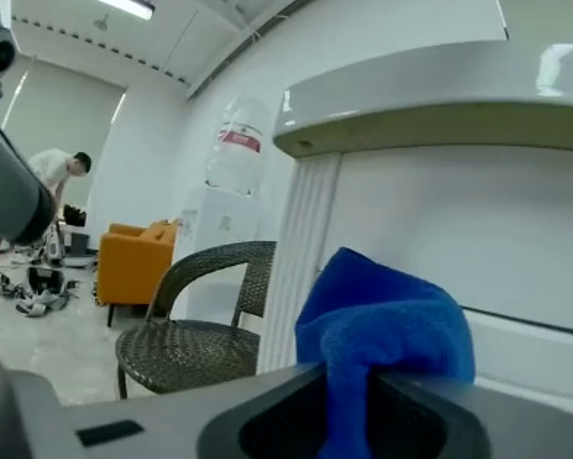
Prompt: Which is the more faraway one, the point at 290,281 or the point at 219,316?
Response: That would be the point at 219,316.

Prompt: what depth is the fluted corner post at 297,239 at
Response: Around 0.181 m.

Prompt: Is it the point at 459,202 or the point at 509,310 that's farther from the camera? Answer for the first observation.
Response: The point at 459,202, it's more distant.

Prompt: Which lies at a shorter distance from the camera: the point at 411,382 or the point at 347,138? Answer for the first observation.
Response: The point at 411,382 is nearer the lens.

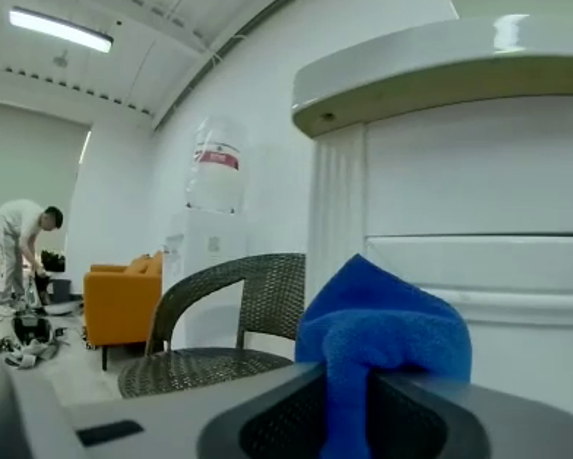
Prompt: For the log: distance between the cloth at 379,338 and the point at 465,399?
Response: Around 0.044 m, point to point.

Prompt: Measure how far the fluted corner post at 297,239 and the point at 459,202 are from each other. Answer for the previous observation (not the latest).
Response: Looks like 0.122 m.

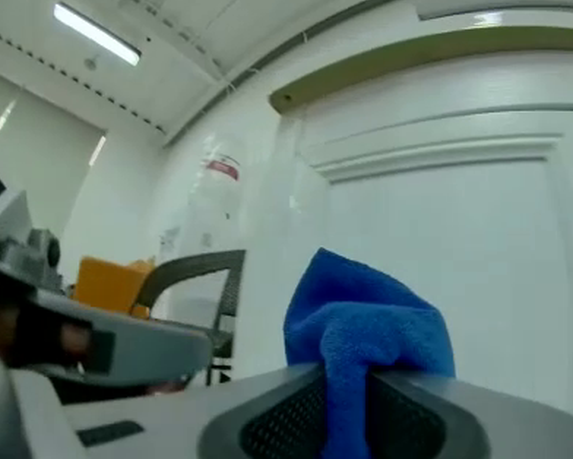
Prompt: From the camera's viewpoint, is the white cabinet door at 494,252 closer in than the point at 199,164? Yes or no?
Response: Yes.

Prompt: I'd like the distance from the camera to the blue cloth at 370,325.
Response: 0.088 m or so.

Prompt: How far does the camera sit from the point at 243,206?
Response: Close to 1.288 m.

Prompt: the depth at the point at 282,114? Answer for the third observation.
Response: Depth: 0.322 m.

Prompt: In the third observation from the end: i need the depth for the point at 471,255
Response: I'd estimate 0.086 m.

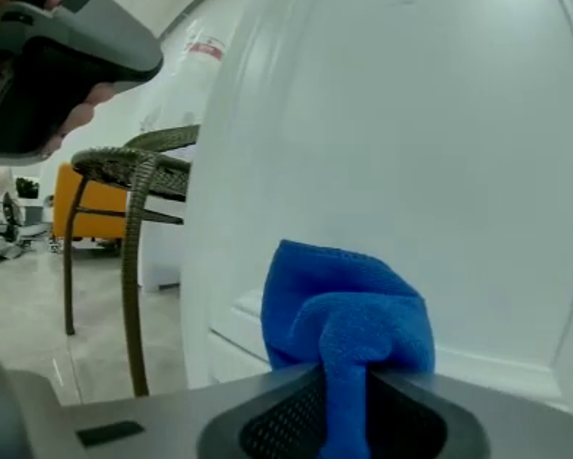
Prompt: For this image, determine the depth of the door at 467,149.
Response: The camera is 0.080 m from the door at 467,149.

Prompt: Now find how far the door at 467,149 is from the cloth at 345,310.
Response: Close to 0.098 m.

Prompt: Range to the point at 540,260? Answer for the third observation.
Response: It's roughly 0.079 m from the lens.

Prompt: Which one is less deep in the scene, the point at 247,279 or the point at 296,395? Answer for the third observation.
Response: Closer: the point at 296,395

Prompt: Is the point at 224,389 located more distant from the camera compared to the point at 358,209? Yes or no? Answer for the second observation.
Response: No.

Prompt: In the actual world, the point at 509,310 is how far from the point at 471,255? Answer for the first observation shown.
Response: Somewhere around 0.035 m.

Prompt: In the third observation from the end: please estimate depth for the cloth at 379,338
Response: I'd estimate 0.083 m.

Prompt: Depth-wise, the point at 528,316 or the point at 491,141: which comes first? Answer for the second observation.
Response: The point at 528,316 is the nearer one.

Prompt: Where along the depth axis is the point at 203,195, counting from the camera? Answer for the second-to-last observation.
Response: Roughly 1.143 m from the viewpoint.

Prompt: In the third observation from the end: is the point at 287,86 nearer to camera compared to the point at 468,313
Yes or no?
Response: No.

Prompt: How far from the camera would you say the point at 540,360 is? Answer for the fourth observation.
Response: That's 0.047 m.

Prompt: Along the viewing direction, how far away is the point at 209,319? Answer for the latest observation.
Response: The camera is 0.202 m from the point at 209,319.

